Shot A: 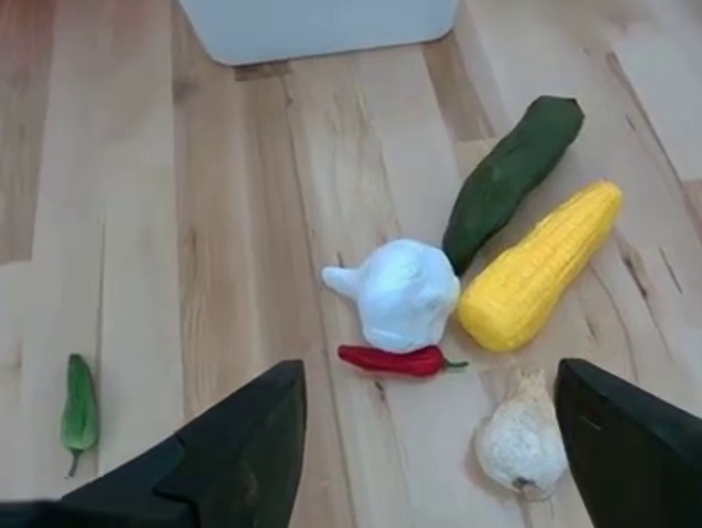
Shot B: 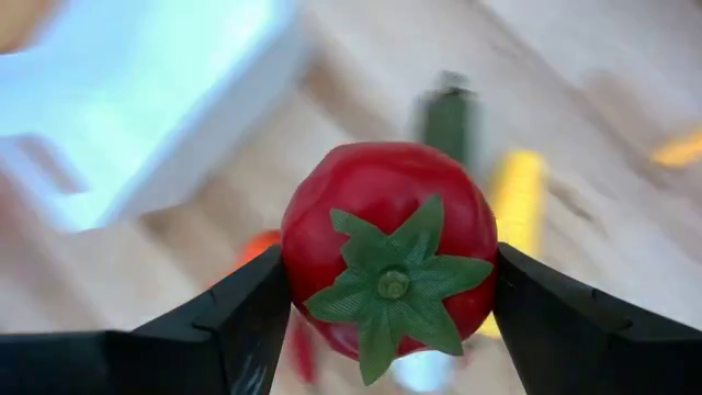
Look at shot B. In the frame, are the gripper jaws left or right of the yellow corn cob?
Left.

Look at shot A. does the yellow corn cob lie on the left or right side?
Right.

